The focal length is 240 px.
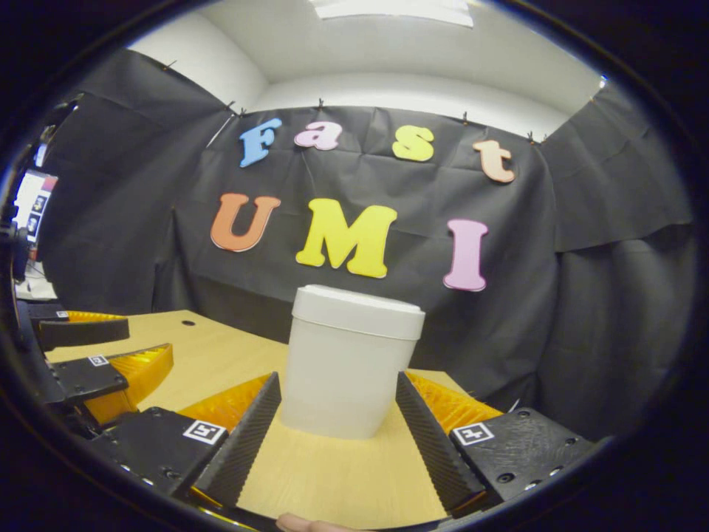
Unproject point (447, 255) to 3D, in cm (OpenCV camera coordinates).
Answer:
(35.0, -4.7, 83.5)

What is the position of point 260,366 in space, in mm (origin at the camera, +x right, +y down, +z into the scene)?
(-267, 326, 579)

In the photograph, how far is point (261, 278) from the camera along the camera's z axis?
87.6 centimetres

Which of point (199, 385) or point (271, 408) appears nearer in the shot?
point (271, 408)

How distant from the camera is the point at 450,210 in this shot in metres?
0.870

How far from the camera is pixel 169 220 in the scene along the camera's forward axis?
0.873 meters

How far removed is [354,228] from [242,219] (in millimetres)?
490

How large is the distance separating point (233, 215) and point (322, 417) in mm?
942

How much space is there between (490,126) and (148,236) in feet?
6.111

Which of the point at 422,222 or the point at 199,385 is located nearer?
the point at 199,385

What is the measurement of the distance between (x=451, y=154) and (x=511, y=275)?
0.664 m

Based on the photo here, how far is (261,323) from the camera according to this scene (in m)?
0.858

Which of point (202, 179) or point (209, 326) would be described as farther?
point (202, 179)

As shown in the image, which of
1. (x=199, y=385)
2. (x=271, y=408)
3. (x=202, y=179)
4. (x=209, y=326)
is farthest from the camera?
(x=202, y=179)

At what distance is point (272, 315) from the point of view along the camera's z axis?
33.74 inches

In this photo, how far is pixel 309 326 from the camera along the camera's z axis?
0.306 metres

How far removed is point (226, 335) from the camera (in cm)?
75.8

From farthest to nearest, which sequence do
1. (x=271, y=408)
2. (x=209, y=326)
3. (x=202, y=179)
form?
(x=202, y=179) > (x=209, y=326) > (x=271, y=408)

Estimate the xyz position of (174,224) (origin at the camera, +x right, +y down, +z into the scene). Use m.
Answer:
(-0.868, -0.237, 0.885)

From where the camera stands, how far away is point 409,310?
0.314 meters

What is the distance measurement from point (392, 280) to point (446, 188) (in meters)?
0.494

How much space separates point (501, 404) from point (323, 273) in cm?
100.1

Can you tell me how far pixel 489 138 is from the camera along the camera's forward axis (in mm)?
894
